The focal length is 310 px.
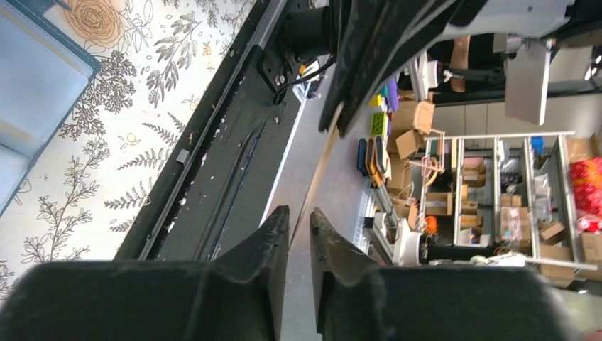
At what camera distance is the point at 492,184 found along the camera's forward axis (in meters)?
3.640

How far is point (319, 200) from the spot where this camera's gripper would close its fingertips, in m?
0.397

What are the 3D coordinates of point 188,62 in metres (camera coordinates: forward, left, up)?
(0.297, 0.111, 0.109)

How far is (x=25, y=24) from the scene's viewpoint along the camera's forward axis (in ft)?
0.589

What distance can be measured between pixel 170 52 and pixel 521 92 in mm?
1004

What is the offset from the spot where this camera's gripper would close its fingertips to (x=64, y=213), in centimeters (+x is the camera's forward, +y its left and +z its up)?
(5.8, 16.1, -0.9)

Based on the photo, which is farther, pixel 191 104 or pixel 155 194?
pixel 191 104

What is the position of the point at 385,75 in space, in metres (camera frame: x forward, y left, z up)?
(0.128, -0.035, 0.041)

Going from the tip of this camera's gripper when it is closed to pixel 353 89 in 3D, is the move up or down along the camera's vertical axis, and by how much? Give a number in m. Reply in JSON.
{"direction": "up", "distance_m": 0.048}

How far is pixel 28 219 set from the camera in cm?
19.1

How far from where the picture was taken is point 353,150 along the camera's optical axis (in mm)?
688

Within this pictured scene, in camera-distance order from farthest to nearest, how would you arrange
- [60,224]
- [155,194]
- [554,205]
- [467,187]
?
[467,187] → [554,205] → [155,194] → [60,224]

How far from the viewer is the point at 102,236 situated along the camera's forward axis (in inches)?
8.99

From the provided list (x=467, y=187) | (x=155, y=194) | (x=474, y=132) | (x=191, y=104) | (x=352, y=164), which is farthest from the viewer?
(x=474, y=132)

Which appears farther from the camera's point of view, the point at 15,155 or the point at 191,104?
the point at 191,104

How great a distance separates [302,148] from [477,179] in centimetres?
394.0

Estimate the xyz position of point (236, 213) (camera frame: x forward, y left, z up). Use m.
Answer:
(0.355, 0.077, -0.046)

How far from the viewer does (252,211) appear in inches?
14.98

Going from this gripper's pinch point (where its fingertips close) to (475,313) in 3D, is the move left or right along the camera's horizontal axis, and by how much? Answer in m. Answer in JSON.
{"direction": "right", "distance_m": 0.020}

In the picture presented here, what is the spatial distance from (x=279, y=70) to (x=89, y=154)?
266 millimetres

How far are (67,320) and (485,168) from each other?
4.451 m

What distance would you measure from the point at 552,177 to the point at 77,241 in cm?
432.1

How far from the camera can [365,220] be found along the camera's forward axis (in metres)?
0.760

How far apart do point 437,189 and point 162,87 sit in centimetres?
398.6

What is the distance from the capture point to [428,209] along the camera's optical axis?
370.3cm

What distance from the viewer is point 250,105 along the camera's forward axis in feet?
1.234

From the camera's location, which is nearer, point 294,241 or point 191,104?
point 191,104
